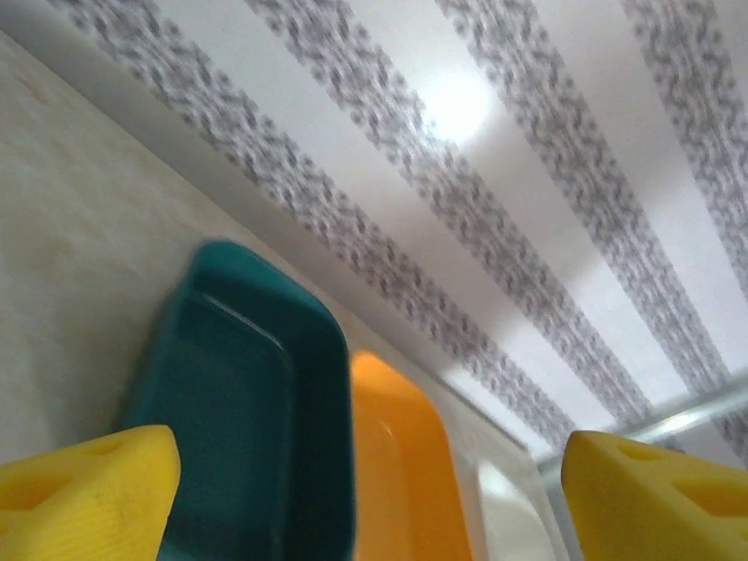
Relative to the gripper, the dark teal tray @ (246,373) is on the left.
Along the tool axis, the dark teal tray sits beyond the tool tip by 9.9 in.
